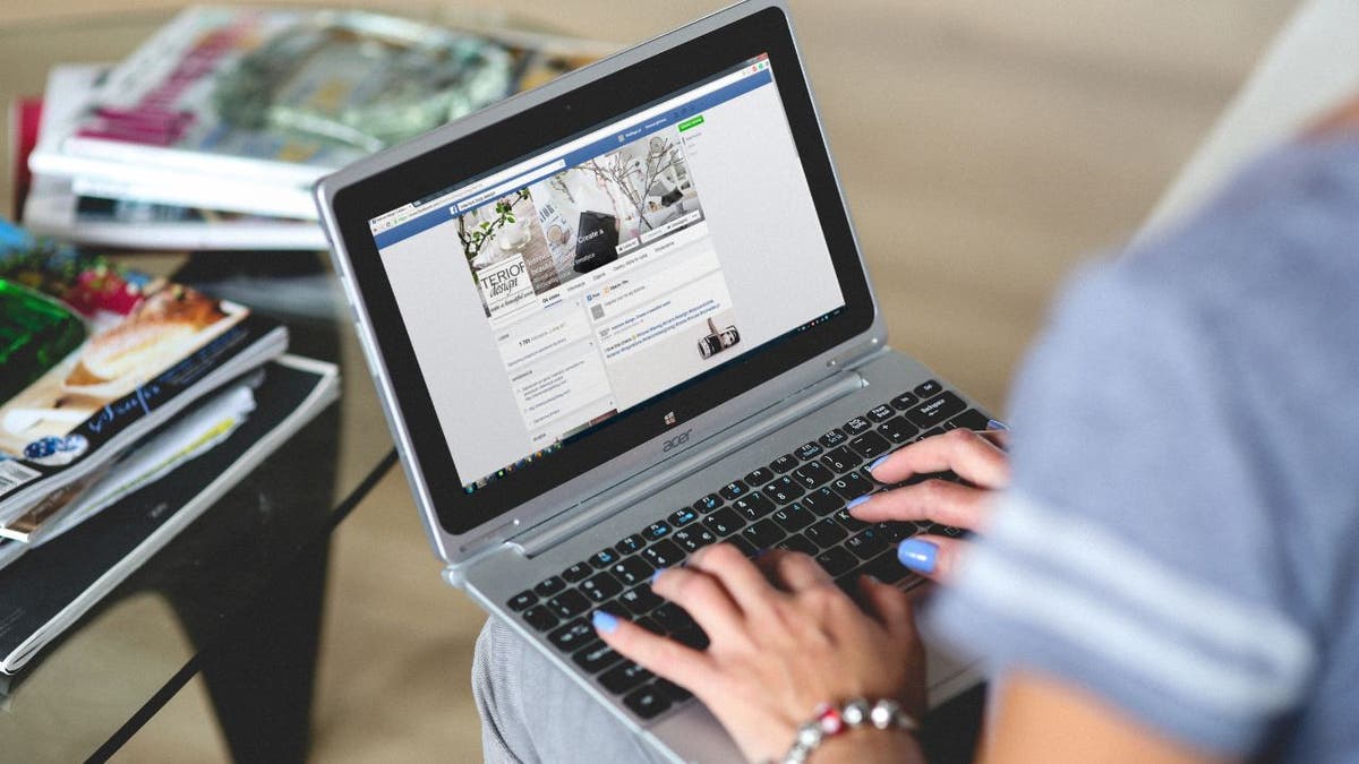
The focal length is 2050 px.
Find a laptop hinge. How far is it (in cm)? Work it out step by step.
Position in the image: (686, 462)
Endpoints: (521, 547), (861, 376)
Size in pixels = √((861 - 521)² + (547 - 376)²) = 381 px
Actual size ≈ 18.5 cm
Distance from the camera = focal length × actual size / size in pixels = 2050 × 18.5 / 381 = 99.5 cm
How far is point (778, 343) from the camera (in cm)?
101.4
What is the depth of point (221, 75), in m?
1.283
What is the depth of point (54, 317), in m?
1.069
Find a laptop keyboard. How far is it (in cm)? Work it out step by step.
Position in the image: (750, 526)
Endpoints: (555, 644), (979, 412)
Size in pixels = √((979 - 555)² + (644 - 412)²) = 483 px
Actual size ≈ 22.5 cm
Distance from the camera = focal length × actual size / size in pixels = 2050 × 22.5 / 483 = 95.5 cm
